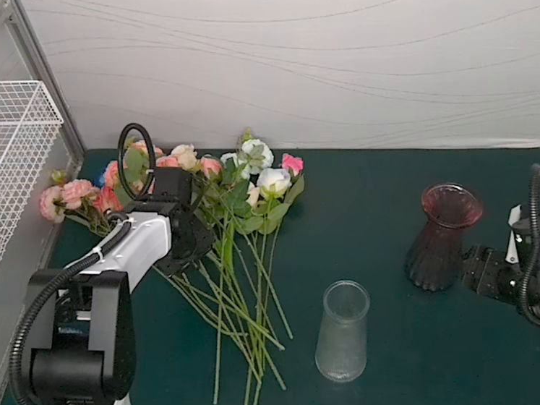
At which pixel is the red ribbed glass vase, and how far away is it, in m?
(436, 267), 0.950 m
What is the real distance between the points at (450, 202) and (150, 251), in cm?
51.0
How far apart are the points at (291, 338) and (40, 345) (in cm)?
50.4
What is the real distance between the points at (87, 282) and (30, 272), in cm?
5.3
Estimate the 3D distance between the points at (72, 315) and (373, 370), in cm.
53.0
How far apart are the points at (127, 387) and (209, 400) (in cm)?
35.7
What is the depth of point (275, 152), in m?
1.185
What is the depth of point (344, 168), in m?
1.190
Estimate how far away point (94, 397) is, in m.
0.505
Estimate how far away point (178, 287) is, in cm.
100.5
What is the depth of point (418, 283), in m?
0.989
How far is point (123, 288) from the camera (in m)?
0.511
